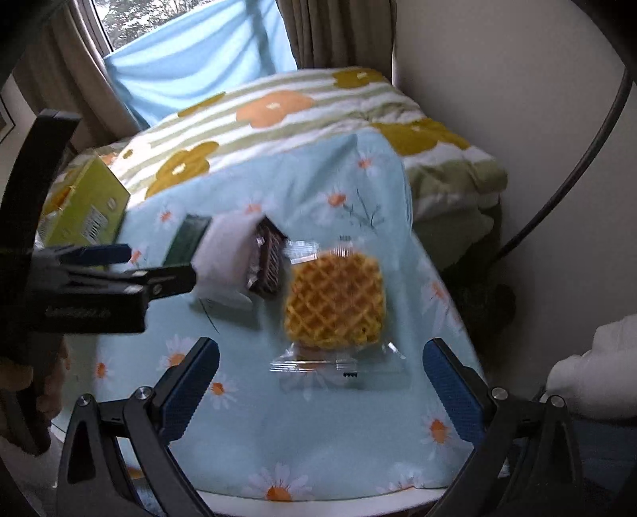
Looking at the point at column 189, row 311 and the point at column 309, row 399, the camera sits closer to the point at column 309, row 399.
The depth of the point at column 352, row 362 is 0.181 m.
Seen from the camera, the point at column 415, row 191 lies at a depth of 0.430 m.
